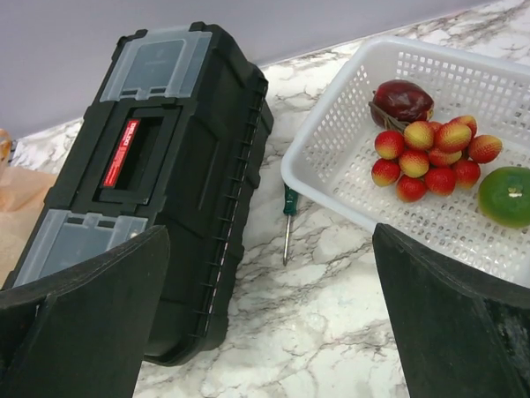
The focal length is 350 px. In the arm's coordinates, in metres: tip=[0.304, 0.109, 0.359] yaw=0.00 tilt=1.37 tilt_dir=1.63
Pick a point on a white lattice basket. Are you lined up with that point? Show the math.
White lattice basket: pixel (353, 124)
Spot straight below the gripper: (360, 325)
Offset right in the picture: about 0.026 m (measured in the arm's xy plane; from this camera angle, the point appears left of the landing spot)
Offset up in the picture: about 0.279 m
Picture right, in the arm's axes = (cos(yaw), sin(yaw)) = (cos(0.00), sin(0.00)) = (1.000, 0.000)
Picture up, in the arm's axes = (-sin(yaw), cos(yaw)) = (0.000, 1.000)
Move = offset right * picture right + offset up * picture up = 0.026 * (1.000, 0.000) + 0.279 * (0.000, 1.000) = (0.026, 0.279) m
New position = tip + move = (0.304, 0.109) + (0.026, 0.279) = (0.330, 0.388) m
Distance to move = sqrt(0.026^2 + 0.279^2) = 0.280 m
Lined up (within 0.02 m)? 0.280 >= 0.02, so no
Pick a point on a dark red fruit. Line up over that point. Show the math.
Dark red fruit: pixel (403, 101)
Spot straight below the gripper: (360, 325)
Offset right in the picture: about 0.099 m
Offset up in the picture: about 0.272 m
Picture right, in the arm's axes = (cos(yaw), sin(yaw)) = (cos(0.00), sin(0.00)) = (1.000, 0.000)
Picture up, in the arm's axes = (-sin(yaw), cos(yaw)) = (0.000, 1.000)
Move = offset right * picture right + offset up * picture up = 0.099 * (1.000, 0.000) + 0.272 * (0.000, 1.000) = (0.099, 0.272) m
New position = tip + move = (0.304, 0.109) + (0.099, 0.272) = (0.403, 0.381) m
Distance to move = sqrt(0.099^2 + 0.272^2) = 0.289 m
Lined up before moving (within 0.02 m)? 0.289 >= 0.02, so no
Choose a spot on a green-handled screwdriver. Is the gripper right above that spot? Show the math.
Green-handled screwdriver: pixel (287, 221)
Spot straight below the gripper: (360, 325)
Offset right in the picture: about -0.090 m
Offset up in the picture: about 0.149 m
Picture right, in the arm's axes = (cos(yaw), sin(yaw)) = (cos(0.00), sin(0.00)) = (1.000, 0.000)
Picture up, in the arm's axes = (-sin(yaw), cos(yaw)) = (0.000, 1.000)
Move = offset right * picture right + offset up * picture up = -0.090 * (1.000, 0.000) + 0.149 * (0.000, 1.000) = (-0.090, 0.149) m
New position = tip + move = (0.304, 0.109) + (-0.090, 0.149) = (0.214, 0.258) m
Distance to move = sqrt((-0.090)^2 + 0.149^2) = 0.174 m
Lined up (within 0.02 m)? 0.174 >= 0.02, so no
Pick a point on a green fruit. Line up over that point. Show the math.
Green fruit: pixel (513, 195)
Spot straight below the gripper: (360, 325)
Offset right in the picture: about 0.197 m
Offset up in the picture: about 0.123 m
Picture right, in the arm's axes = (cos(yaw), sin(yaw)) = (cos(0.00), sin(0.00)) = (1.000, 0.000)
Picture up, in the arm's axes = (-sin(yaw), cos(yaw)) = (0.000, 1.000)
Move = offset right * picture right + offset up * picture up = 0.197 * (1.000, 0.000) + 0.123 * (0.000, 1.000) = (0.197, 0.123) m
New position = tip + move = (0.304, 0.109) + (0.197, 0.123) = (0.501, 0.232) m
Distance to move = sqrt(0.197^2 + 0.123^2) = 0.232 m
Lined up before moving (within 0.02 m)? 0.232 >= 0.02, so no
